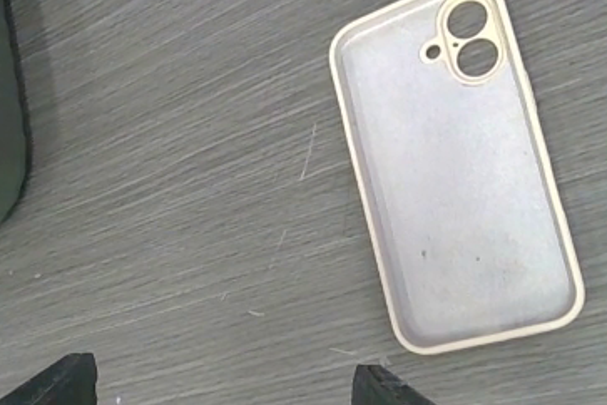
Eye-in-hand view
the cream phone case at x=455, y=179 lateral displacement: 9.7 cm right.
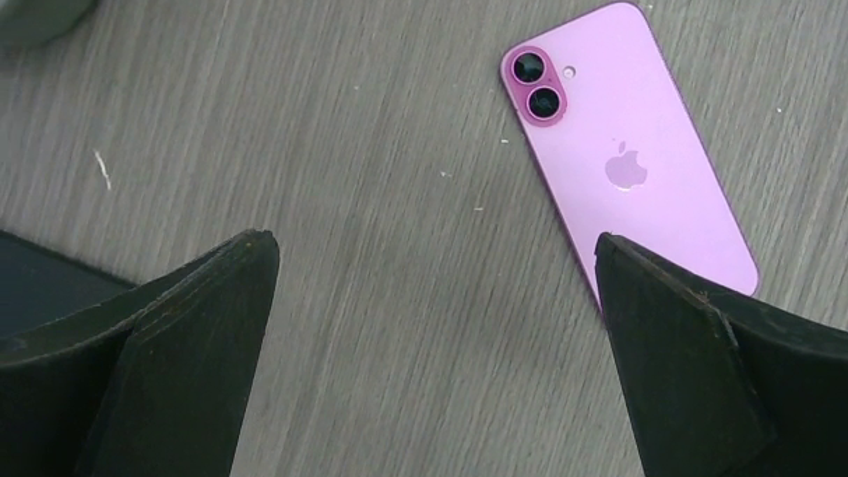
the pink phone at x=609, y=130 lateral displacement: 7.8 cm right.
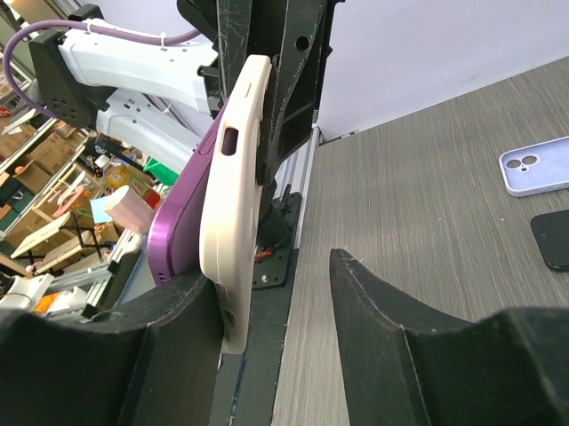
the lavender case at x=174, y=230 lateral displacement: 2.9 cm left.
